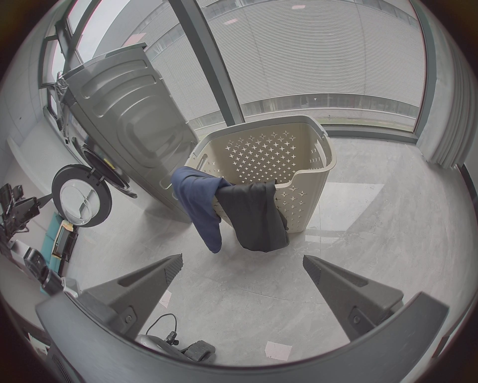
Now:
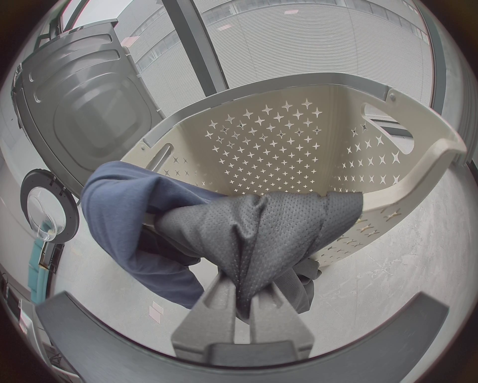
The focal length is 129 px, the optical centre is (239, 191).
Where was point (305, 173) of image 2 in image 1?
[288, 172]
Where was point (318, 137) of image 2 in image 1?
[294, 151]
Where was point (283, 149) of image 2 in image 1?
[273, 158]
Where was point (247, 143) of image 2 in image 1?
[251, 153]
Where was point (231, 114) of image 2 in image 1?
[241, 137]
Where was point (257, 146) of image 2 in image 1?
[257, 155]
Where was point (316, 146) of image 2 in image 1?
[293, 156]
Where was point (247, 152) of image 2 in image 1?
[250, 158]
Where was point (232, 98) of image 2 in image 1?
[242, 129]
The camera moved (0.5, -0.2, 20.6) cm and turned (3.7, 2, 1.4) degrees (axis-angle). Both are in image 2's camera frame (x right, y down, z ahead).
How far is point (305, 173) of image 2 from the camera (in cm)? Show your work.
Match in image 1: (288, 172)
Lens distortion: too large to triangulate
Estimated depth: about 32.0 cm
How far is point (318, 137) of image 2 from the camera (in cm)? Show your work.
Match in image 1: (294, 151)
Lens distortion: too large to triangulate
Estimated depth: about 24.1 cm
